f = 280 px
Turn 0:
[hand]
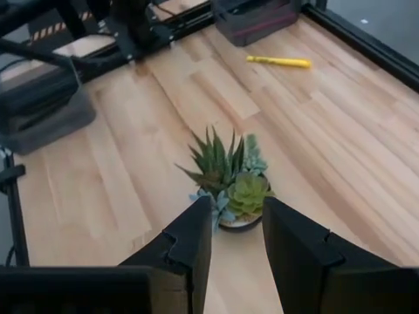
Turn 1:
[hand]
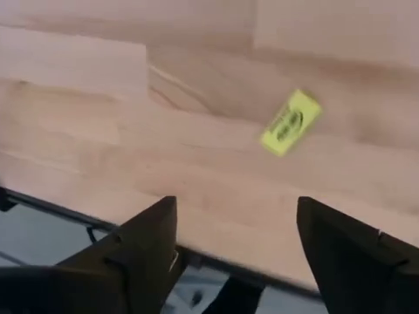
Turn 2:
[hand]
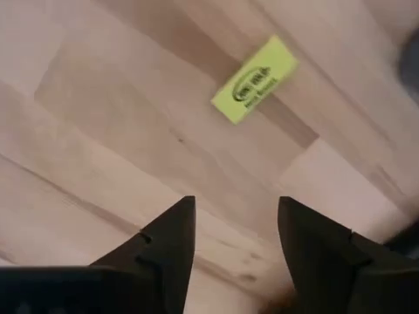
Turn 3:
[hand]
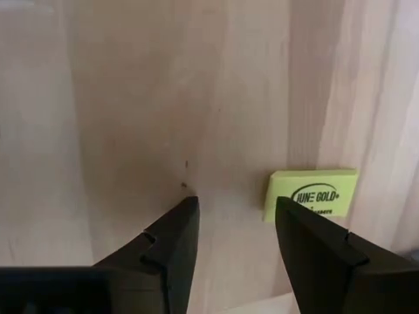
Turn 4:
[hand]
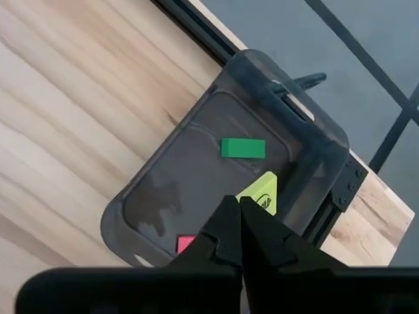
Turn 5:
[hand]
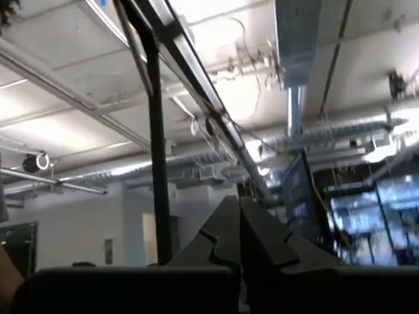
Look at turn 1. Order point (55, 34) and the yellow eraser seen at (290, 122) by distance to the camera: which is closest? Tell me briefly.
Should be the yellow eraser seen at (290, 122).

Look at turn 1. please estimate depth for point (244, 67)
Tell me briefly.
Depth: 19.0 cm.

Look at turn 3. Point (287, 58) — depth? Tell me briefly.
Estimated at 10.1 cm.

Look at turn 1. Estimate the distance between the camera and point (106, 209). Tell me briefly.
31.1 cm from the camera.

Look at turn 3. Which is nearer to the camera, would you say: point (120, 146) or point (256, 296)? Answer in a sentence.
The nearer one is point (120, 146).

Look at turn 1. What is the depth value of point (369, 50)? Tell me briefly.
Estimated at 16.0 cm.

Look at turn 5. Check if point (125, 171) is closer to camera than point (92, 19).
Nope.

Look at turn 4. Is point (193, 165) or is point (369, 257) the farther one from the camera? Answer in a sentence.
Point (369, 257) is farther.

